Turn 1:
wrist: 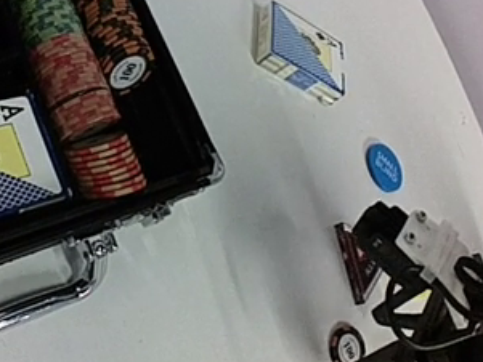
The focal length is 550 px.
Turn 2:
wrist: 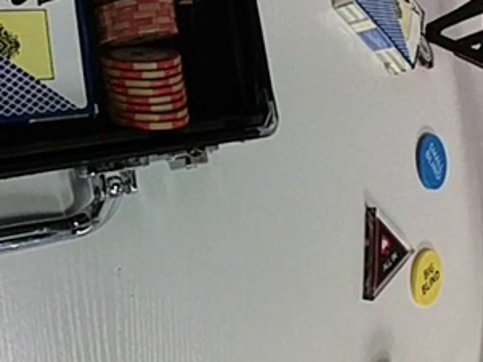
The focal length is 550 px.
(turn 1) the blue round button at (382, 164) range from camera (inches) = 21
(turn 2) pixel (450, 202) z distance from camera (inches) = 20
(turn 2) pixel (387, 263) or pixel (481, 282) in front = pixel (387, 263)
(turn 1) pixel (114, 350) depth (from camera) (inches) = 12
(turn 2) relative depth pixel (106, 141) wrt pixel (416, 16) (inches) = -9
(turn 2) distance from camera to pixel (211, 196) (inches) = 12
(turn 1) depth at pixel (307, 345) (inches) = 16
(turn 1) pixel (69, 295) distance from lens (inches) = 11
